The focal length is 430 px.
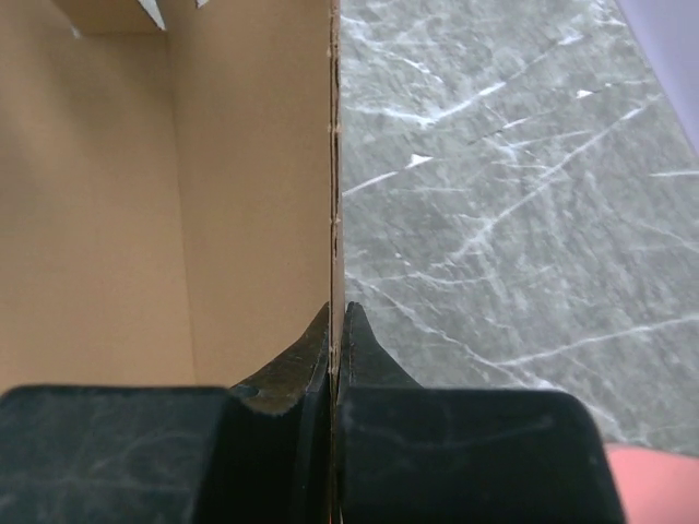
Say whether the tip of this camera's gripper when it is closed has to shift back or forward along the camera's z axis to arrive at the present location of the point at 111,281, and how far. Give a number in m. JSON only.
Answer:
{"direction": "forward", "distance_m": 0.143}

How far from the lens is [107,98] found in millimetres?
283

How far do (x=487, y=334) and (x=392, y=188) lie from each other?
0.510 ft

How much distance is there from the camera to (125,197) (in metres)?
0.29

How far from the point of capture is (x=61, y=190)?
0.927 feet

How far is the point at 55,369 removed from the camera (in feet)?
0.94

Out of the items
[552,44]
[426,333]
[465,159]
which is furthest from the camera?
[552,44]

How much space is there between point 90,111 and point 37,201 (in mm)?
68

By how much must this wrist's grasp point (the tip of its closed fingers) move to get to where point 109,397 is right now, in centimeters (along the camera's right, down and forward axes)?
(-1.4, -0.7, -11.5)

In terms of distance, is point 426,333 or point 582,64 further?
point 582,64

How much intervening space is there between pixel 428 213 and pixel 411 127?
8.3 cm

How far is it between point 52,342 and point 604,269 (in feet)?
1.52

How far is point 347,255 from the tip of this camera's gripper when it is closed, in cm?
22.2

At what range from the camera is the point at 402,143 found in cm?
39.3

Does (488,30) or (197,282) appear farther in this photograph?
(488,30)

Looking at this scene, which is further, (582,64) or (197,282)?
(582,64)

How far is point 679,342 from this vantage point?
414 mm

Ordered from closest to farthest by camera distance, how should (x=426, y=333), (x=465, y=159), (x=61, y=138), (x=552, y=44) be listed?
1. (x=61, y=138)
2. (x=426, y=333)
3. (x=465, y=159)
4. (x=552, y=44)

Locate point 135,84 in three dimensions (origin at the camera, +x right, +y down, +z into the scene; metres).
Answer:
(-0.148, -0.117, 0.284)

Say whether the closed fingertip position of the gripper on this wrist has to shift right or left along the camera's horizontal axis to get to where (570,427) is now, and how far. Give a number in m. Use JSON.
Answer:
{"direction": "right", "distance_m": 0.021}

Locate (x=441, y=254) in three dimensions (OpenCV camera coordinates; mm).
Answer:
(75, -4, 385)

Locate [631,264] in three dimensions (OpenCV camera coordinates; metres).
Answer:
(0.268, 0.005, 0.417)

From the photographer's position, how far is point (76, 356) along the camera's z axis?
0.29 meters

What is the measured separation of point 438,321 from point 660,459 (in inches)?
8.72

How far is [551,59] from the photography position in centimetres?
43.3

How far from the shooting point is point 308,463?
60 millimetres

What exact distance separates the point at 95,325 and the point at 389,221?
23.9 cm
